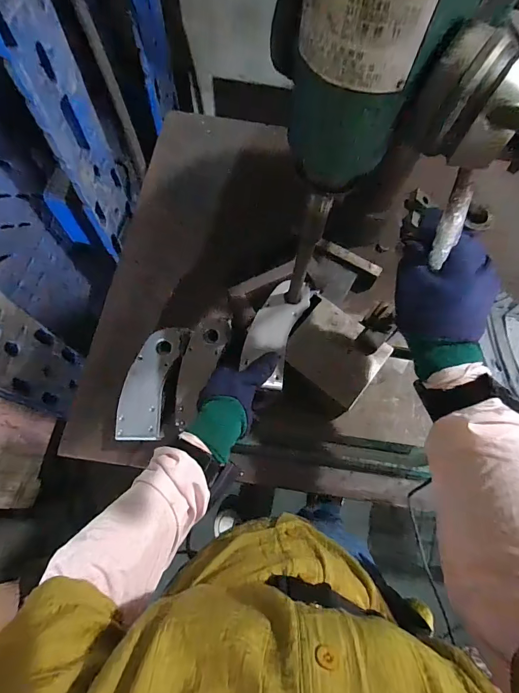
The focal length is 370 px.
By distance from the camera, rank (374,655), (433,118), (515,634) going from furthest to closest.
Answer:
(515,634), (433,118), (374,655)

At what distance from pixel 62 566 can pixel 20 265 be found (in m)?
0.72

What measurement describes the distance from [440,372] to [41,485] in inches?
48.94

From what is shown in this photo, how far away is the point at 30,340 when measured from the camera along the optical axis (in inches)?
28.86

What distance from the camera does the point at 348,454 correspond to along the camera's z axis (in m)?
0.59

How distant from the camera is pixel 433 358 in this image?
0.36m

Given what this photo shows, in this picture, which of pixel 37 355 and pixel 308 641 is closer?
pixel 308 641

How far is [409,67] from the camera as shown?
21.3 cm

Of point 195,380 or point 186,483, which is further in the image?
point 195,380

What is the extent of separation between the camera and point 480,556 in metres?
0.31

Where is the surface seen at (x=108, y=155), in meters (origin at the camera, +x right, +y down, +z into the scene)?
(-0.337, -0.426, 0.838)

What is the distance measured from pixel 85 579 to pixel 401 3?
1.490 ft

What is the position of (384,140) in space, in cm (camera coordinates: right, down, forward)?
(8.9, -14.6, 26.3)

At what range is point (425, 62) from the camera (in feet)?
0.75

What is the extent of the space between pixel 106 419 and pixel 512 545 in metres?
0.57

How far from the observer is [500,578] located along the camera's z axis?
0.29 m

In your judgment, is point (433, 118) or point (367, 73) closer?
point (367, 73)

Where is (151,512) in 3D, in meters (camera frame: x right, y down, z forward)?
(-0.107, 0.166, 0.367)

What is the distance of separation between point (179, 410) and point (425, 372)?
362 millimetres

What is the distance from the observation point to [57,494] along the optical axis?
1209mm

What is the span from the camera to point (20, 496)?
1.06 m

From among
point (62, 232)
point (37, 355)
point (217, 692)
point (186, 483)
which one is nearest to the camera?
point (217, 692)

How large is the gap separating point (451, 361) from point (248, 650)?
29.2 cm
